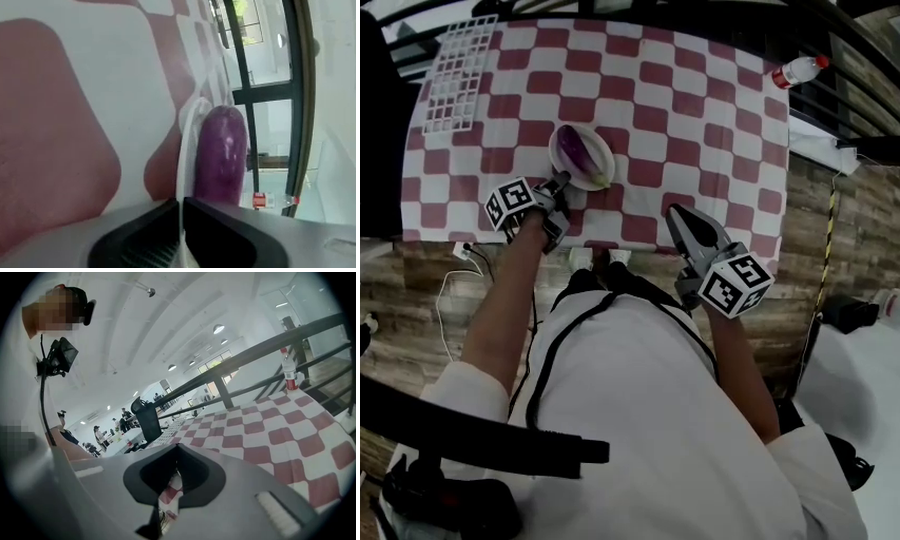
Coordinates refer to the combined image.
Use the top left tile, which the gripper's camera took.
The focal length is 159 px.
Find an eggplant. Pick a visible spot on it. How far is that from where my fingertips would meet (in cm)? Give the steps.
Where the fingertips would meet: at (185, 196), depth: about 11.0 cm
Eggplant: at (218, 156), depth: about 12.5 cm
Forward = object depth - fingertip depth = 12.5 - 11.0 = 1.5 cm
Right of the fingertips: about 2.8 cm
Down from the fingertips: about -2.7 cm
Total distance = sqrt(forward^2 + right^2 + down^2) = sqrt(1.5^2 + 2.8^2 + (-2.7)^2) = 4.2 cm
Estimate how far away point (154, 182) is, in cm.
10.1
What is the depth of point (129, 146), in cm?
8.5
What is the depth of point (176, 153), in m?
0.127
